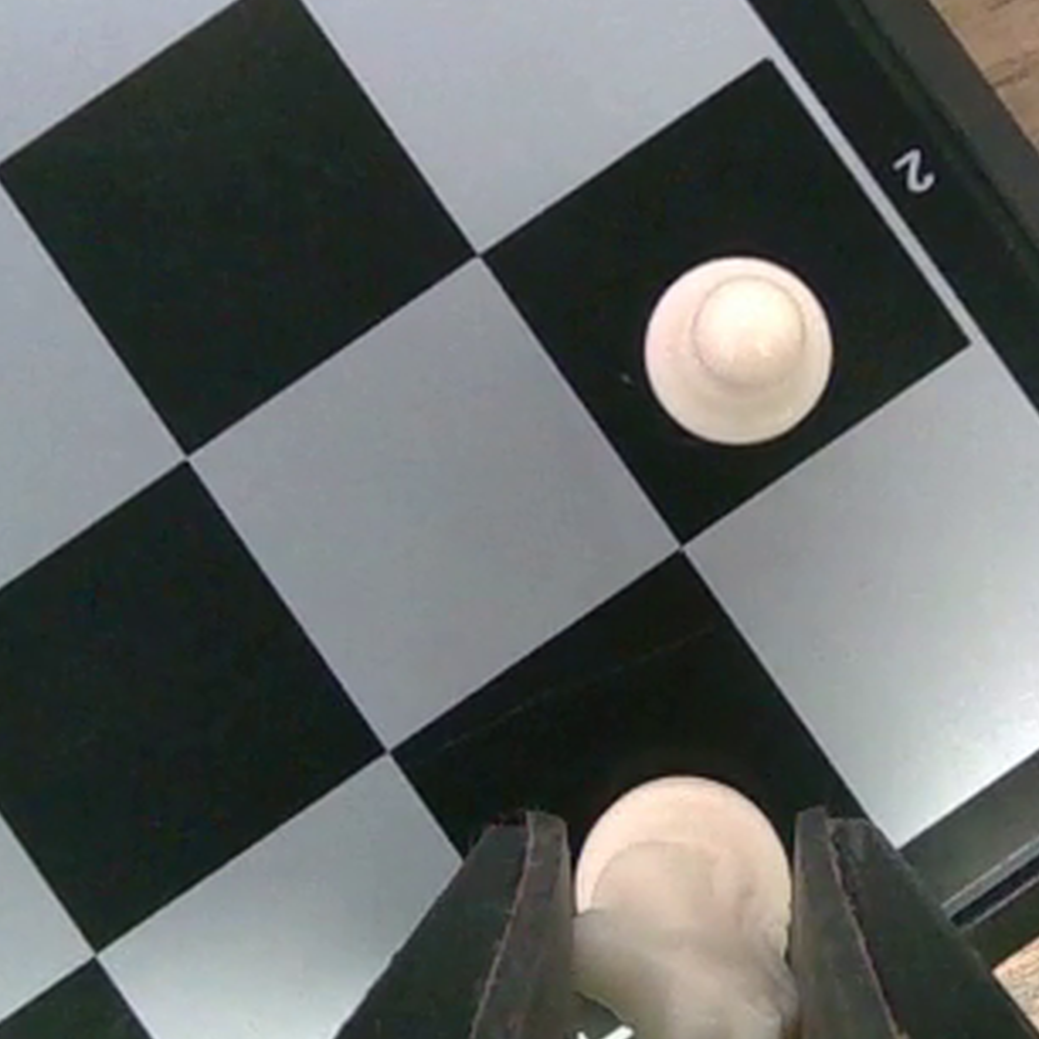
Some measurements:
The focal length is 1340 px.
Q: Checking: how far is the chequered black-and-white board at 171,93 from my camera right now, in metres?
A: 0.119 m.
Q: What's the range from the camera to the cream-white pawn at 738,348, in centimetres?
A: 11.2 cm.
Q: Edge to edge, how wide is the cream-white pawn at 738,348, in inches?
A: 0.6 in.
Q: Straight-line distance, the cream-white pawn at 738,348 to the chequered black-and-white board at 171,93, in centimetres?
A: 5.6 cm.
